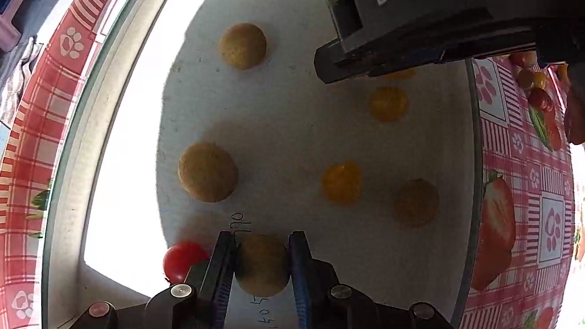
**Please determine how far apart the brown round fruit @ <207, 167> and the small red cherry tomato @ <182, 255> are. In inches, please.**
Approx. 1.6 inches

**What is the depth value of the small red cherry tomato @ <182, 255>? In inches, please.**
Approx. 4.4 inches

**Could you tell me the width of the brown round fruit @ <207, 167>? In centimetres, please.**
Approx. 2.7 centimetres

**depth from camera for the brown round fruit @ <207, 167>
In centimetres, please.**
Approx. 11.5 centimetres

